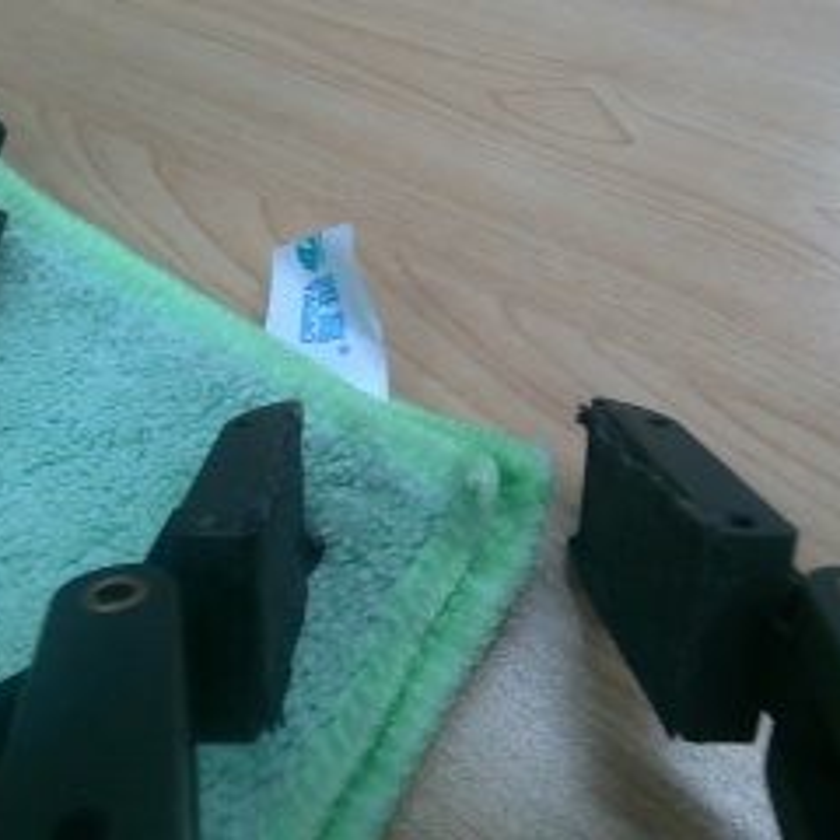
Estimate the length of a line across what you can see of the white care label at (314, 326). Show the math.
Real size ≈ 1.4 cm
Opposite edges: (275, 338), (375, 308)
Apparent size = sqrt((375 - 275)^2 + (338 - 308)^2) = 104 px
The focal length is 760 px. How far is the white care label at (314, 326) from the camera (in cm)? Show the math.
Distance = focal length * real size / apparent size = 760 * 1.4 / 104 = 10.2 cm
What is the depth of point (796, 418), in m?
0.117
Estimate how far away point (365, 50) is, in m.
0.174
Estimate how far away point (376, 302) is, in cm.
13.5
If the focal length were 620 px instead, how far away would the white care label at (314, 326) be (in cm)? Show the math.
Distance = focal length * real size / apparent size = 620 * 1.4 / 104 = 8.3 cm
